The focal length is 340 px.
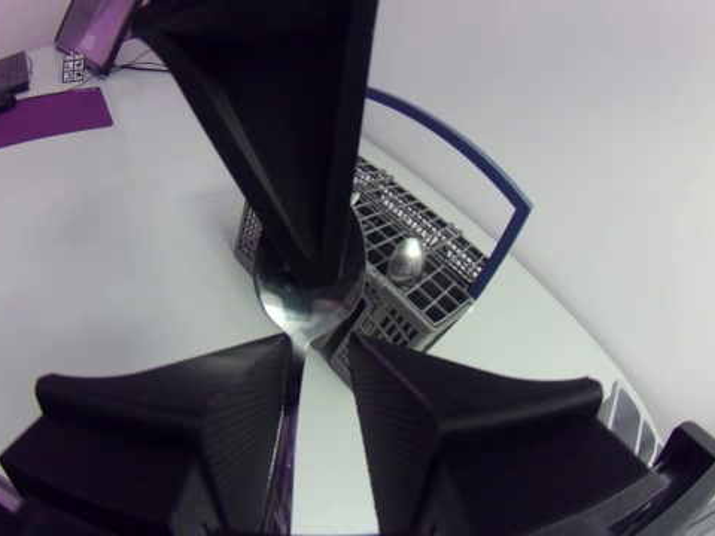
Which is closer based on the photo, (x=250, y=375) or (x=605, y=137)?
(x=250, y=375)

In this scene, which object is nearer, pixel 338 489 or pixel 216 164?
pixel 338 489

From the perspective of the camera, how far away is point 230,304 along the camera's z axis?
1.024ft

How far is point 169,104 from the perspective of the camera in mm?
568

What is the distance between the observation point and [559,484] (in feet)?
0.10

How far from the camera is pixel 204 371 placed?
5.7 cm

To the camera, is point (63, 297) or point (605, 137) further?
point (605, 137)

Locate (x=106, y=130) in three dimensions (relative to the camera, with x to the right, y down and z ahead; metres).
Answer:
(-0.424, -0.234, 0.426)

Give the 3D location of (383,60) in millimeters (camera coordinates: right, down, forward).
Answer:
(74, -499, 708)

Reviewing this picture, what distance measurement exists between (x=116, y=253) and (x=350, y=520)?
1.093ft

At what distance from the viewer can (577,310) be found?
0.60m

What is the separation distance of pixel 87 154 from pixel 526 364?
0.72 metres

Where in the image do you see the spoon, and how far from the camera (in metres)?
(304, 302), 0.098 metres

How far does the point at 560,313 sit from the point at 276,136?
67.3 cm

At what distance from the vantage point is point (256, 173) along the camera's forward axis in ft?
0.24

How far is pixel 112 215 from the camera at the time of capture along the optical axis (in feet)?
1.04

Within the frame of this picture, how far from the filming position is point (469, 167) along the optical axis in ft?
2.22

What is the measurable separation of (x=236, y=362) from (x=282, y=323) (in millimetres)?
33
